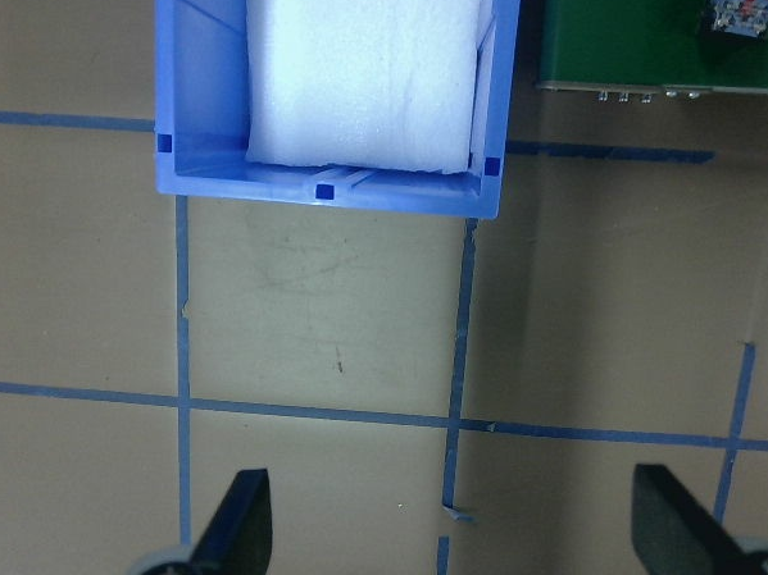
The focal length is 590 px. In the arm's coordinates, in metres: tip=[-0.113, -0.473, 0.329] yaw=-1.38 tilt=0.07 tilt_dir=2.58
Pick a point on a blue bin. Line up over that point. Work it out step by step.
Blue bin: at (201, 74)
Spot straight below the gripper: (437, 272)
Offset right in the image: about -0.146 m
Offset up in the image: about 0.145 m
Image right, in the arm's axes = (cos(yaw), sin(yaw)) = (cos(-1.38), sin(-1.38)) = (0.190, -0.982)
Image up, in the arm's axes = (-sin(yaw), cos(yaw)) = (0.982, 0.190)
Move = offset right * image right + offset up * image up = -0.146 * (0.190, -0.982) + 0.145 * (0.982, 0.190) = (0.115, 0.171) m
Goal = tip + move = (-0.113, -0.473) + (0.115, 0.171) = (0.002, -0.302) m
Length of the move = sqrt(0.115^2 + 0.171^2) = 0.206 m
Lined up already (within 0.02 m)? 0.206 >= 0.02, so no
